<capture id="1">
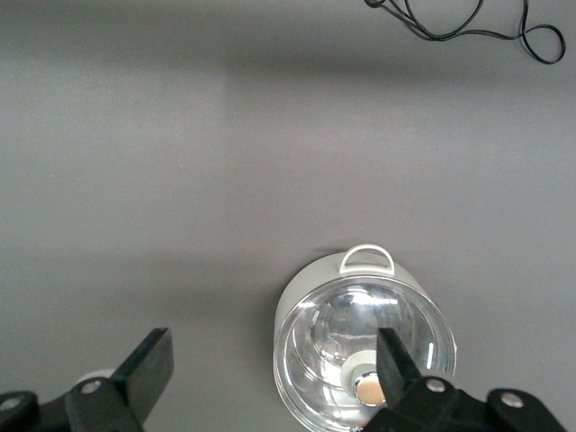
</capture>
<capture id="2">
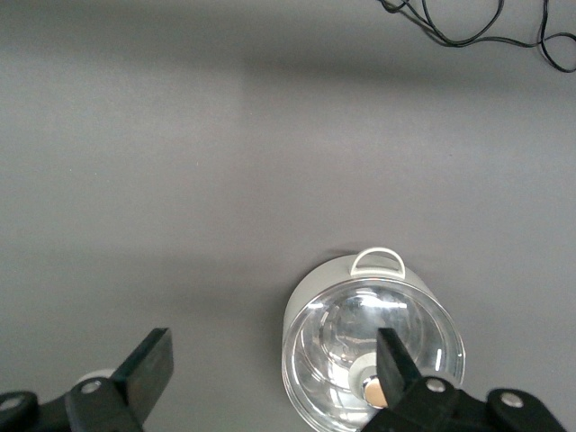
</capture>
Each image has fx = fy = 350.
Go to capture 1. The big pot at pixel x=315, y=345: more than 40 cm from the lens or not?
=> yes
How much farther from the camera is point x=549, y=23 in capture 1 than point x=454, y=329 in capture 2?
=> 8.2 cm
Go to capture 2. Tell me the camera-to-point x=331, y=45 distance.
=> 53.5 cm
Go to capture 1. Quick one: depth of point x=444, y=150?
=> 55.0 cm
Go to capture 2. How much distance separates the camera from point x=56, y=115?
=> 56.3 cm
